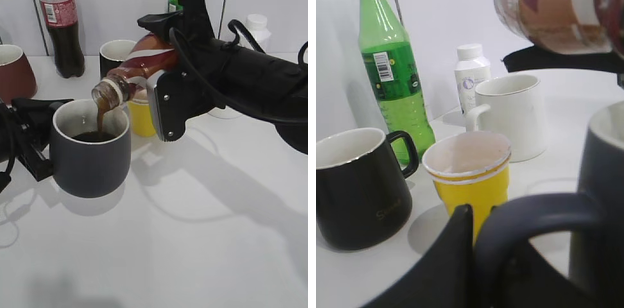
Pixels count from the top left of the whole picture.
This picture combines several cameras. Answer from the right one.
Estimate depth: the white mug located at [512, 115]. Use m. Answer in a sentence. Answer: From the viewpoint of this photo, the white mug located at [512, 115] is 0.372 metres away.
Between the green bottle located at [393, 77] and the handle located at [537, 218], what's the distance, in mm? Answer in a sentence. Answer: The direct distance between the green bottle located at [393, 77] and the handle located at [537, 218] works out to 345 millimetres.
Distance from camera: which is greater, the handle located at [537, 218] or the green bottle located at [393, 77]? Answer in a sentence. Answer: Given the handle located at [537, 218] and the green bottle located at [393, 77], the farther one from the lens is the green bottle.
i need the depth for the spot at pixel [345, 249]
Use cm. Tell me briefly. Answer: The depth of the spot at pixel [345, 249] is 30.4 centimetres.
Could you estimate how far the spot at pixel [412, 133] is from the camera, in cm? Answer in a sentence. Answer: From the lens, the spot at pixel [412, 133] is about 42.3 centimetres away.
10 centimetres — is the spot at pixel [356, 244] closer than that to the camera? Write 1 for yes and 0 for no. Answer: 0
